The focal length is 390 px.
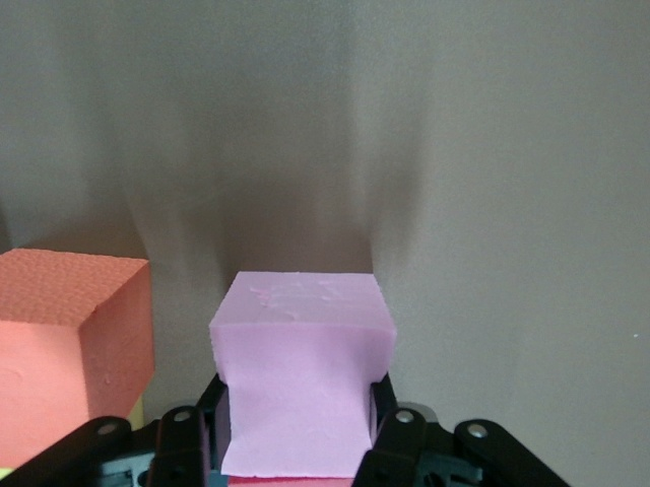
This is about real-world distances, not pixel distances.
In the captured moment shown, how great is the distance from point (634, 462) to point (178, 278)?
278 mm

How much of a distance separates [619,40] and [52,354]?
238 mm

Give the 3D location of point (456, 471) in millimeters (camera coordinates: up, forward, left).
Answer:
(-59, 104, -34)

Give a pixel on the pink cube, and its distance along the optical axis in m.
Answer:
(304, 375), 0.135 m

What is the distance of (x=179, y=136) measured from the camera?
163 millimetres

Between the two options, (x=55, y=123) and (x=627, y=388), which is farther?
(x=627, y=388)

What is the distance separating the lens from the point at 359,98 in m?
0.160

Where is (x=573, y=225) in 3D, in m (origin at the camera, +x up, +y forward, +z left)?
(0.010, 0.181, -0.114)

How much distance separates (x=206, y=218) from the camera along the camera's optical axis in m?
0.175

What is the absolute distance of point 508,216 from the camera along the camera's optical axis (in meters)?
0.179

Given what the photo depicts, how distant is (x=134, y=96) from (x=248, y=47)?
0.165ft

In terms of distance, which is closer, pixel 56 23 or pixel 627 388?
pixel 56 23

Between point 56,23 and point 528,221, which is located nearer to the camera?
point 56,23

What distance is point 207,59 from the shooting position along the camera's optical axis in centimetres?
15.4

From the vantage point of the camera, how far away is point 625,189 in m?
0.176

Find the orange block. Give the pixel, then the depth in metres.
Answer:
(70,356), 0.126 metres

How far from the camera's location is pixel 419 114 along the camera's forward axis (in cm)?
16.3

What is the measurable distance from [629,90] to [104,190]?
0.741ft

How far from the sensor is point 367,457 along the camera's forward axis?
9.1cm
